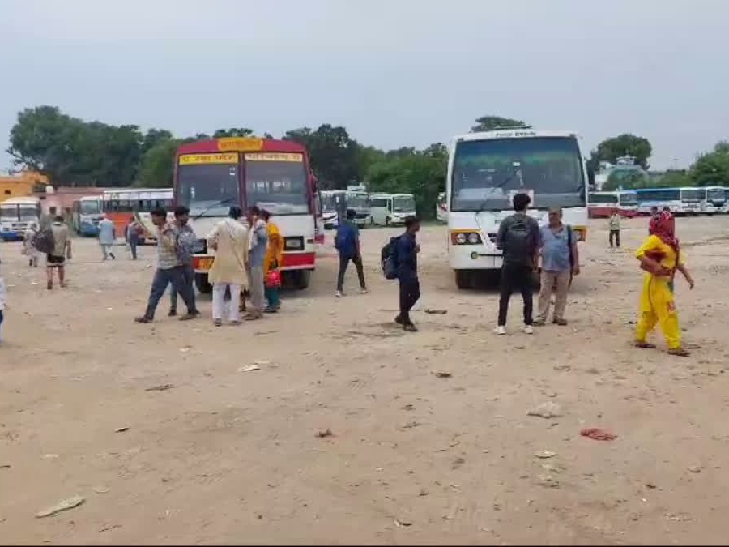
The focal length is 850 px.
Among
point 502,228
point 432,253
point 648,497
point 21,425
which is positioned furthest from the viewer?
point 432,253

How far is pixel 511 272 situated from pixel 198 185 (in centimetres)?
665

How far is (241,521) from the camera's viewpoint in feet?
14.0

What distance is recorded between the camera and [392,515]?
4287mm

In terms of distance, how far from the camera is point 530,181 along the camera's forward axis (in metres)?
13.8

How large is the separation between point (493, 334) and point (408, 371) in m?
2.25

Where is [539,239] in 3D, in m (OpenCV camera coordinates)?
(2.08, -0.40, 10.00)

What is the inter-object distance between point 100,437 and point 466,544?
3130 mm

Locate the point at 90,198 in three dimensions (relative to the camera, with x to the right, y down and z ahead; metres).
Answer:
(-14.98, -4.07, 46.82)

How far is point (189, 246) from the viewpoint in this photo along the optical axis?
1156 cm

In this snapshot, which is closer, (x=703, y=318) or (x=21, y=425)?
(x=21, y=425)

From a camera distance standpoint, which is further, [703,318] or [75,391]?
[703,318]

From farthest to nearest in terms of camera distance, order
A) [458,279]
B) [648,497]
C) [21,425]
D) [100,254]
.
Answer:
[100,254] > [458,279] > [21,425] > [648,497]

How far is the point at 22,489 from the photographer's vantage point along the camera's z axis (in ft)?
16.3

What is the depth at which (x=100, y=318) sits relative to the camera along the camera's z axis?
41.1ft

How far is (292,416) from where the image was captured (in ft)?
20.8

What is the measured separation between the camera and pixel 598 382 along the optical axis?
7266mm

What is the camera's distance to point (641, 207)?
55559mm

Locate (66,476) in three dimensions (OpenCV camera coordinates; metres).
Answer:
(-1.79, 1.22, 5.16)

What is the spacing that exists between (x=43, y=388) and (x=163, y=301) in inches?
263

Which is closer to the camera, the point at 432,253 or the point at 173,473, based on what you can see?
the point at 173,473

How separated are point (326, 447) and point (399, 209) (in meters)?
45.2

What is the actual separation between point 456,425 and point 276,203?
8811mm
